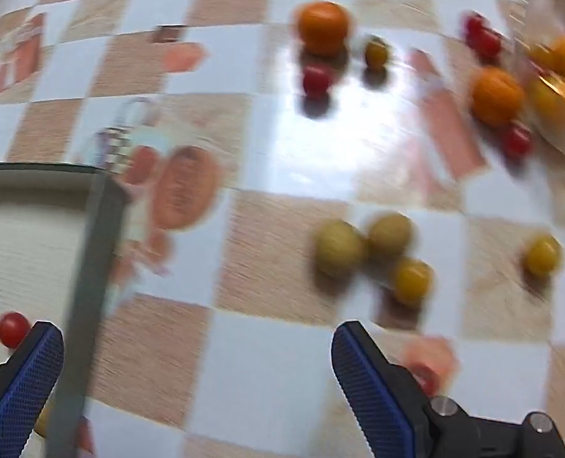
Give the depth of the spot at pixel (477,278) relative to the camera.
18.6 cm
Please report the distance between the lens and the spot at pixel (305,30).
21.7 cm
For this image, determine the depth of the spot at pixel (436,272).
18.9 cm
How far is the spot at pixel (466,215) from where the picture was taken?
19.7 cm
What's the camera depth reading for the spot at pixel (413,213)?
20.0 cm
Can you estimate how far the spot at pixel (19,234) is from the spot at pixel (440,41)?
31.9 cm
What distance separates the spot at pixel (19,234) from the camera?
21.1 cm
